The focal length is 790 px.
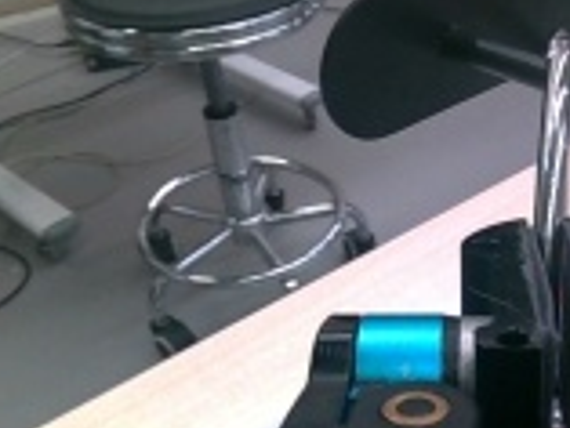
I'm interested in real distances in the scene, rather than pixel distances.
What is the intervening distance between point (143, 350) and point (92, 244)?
0.291m

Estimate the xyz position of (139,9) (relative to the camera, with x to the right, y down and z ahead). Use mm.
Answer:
(-150, -224, 952)

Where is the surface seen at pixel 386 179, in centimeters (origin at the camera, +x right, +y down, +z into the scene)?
(20.1, -6.8, 154.4)

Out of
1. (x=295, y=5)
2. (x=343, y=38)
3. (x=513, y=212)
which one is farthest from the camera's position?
(x=295, y=5)

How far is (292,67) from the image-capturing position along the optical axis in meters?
1.923

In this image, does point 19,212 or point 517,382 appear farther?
point 19,212

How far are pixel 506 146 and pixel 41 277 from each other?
896 millimetres

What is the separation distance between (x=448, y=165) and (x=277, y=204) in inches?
14.43

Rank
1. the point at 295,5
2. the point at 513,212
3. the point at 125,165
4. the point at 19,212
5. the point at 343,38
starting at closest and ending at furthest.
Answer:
the point at 343,38 → the point at 513,212 → the point at 295,5 → the point at 19,212 → the point at 125,165

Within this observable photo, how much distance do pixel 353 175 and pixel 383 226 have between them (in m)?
0.170

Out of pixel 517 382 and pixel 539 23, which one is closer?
pixel 517 382

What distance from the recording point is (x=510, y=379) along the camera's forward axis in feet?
0.256

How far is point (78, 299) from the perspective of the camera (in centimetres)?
136.4

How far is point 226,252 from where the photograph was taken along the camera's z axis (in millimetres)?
1380

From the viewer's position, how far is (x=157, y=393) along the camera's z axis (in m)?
0.340

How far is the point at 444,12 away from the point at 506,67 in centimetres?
1.4

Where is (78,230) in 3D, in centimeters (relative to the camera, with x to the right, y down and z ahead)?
(-33.6, 3.2, 145.7)

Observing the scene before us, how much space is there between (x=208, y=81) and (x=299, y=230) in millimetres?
366

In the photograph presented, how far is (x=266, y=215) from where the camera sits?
1.295 metres

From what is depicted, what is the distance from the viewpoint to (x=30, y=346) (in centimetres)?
129.4

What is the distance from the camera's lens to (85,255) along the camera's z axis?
1.453m

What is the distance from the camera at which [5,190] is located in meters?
1.516

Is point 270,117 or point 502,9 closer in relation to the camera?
point 502,9
